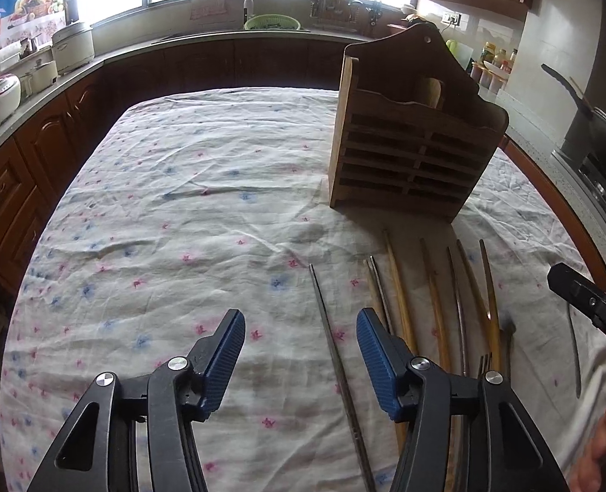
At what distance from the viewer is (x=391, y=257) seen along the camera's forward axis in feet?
0.703

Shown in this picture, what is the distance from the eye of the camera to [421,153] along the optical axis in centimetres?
19.7

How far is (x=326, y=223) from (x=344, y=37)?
123.7 cm

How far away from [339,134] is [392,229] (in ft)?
0.328

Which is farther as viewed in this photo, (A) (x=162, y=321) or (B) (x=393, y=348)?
(A) (x=162, y=321)

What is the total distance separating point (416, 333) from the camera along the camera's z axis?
6.89 inches

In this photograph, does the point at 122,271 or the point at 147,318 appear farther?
the point at 122,271

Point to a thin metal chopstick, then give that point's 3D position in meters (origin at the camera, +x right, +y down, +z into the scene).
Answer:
(328, 334), at (0.017, 0.059, 0.170)

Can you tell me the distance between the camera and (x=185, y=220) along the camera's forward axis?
8.62 inches

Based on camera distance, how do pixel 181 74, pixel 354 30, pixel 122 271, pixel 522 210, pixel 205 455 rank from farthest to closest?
pixel 354 30 > pixel 181 74 > pixel 522 210 > pixel 122 271 > pixel 205 455

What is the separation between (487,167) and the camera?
0.356m

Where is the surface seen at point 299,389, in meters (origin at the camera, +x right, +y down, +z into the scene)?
(-0.002, 0.088, 0.145)

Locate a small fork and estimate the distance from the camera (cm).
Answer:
[486, 359], 15.9 cm

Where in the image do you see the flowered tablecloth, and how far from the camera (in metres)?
(183, 206), 0.230 metres

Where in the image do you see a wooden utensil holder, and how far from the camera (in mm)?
(413, 159), 202 mm

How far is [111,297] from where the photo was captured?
0.539 ft

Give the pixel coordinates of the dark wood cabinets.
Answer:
(21, 180)

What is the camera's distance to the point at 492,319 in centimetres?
17.9

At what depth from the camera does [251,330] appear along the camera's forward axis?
6.52 inches

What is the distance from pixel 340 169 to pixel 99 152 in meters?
0.358

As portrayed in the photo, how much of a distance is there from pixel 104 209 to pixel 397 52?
1.083 feet

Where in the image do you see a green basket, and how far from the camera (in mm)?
(271, 22), 1078 mm

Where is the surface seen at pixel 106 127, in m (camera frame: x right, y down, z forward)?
(-1.037, -0.632, 0.995)
